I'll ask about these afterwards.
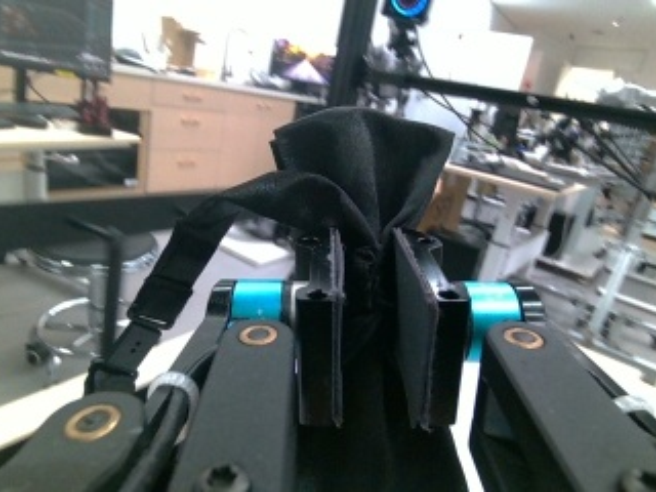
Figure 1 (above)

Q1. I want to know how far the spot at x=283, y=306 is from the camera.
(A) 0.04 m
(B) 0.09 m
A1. B

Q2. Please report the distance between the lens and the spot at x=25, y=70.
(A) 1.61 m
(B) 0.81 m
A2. A

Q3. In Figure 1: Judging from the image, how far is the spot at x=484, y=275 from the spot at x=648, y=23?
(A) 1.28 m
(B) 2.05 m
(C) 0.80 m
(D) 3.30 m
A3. D

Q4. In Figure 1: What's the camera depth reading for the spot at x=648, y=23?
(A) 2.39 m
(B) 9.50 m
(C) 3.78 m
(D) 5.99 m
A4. C

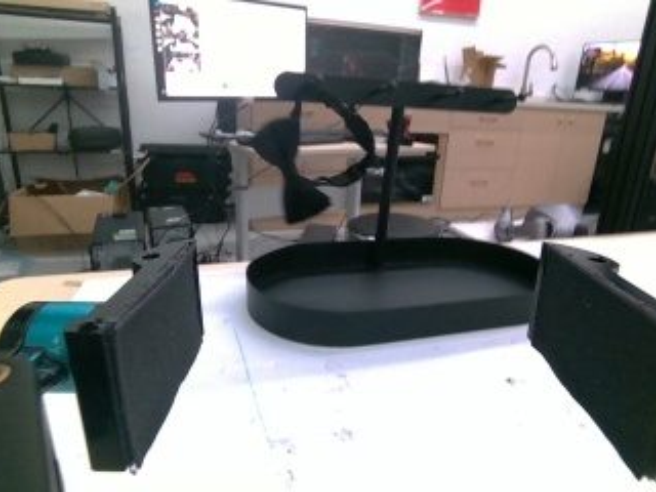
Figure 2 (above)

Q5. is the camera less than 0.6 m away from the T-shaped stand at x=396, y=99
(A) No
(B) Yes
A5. B

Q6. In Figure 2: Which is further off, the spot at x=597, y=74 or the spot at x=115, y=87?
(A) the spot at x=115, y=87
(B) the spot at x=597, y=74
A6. B

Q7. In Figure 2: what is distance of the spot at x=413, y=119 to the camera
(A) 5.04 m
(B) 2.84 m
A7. B

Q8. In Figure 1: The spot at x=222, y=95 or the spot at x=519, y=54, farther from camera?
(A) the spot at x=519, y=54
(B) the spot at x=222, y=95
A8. A

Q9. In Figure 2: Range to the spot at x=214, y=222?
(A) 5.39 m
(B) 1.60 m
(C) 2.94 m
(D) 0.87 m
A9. C

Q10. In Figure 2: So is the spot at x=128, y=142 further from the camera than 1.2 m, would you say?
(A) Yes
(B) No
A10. A

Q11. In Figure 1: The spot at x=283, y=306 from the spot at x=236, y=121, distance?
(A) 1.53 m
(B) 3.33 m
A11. B

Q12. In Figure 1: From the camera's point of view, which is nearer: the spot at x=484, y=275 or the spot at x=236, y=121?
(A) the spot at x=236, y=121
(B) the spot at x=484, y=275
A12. B

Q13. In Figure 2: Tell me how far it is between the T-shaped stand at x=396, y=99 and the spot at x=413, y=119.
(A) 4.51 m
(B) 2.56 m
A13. B

